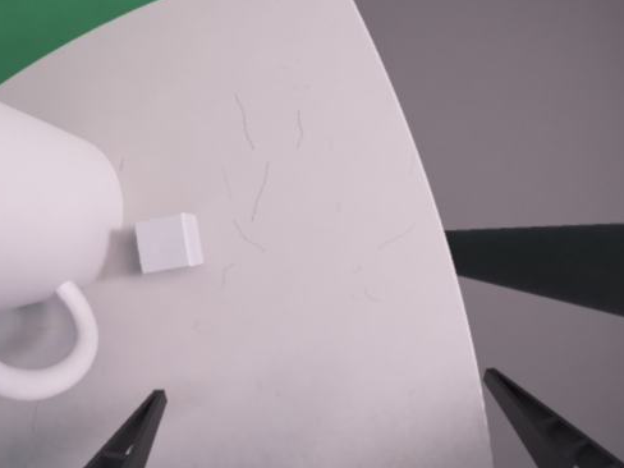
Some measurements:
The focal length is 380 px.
the depth at the block at 168,242 in mm?
142 millimeters
How far from the camera would you say the spot at pixel 248,422 is in mm?
163 millimeters
The spot at pixel 395,343 and the spot at pixel 605,81: how much farther off is the second one in mm?
903 millimeters
